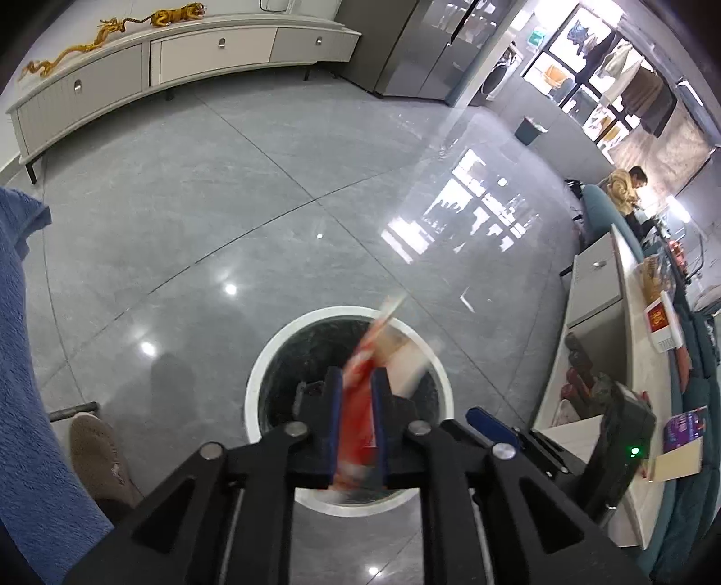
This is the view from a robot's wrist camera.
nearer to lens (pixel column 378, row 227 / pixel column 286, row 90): pixel column 378, row 227
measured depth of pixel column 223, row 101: 873 mm
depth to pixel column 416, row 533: 442 mm
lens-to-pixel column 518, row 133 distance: 2249 mm
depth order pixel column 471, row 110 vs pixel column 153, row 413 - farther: pixel column 471, row 110
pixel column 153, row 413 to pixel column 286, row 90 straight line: 1454 mm
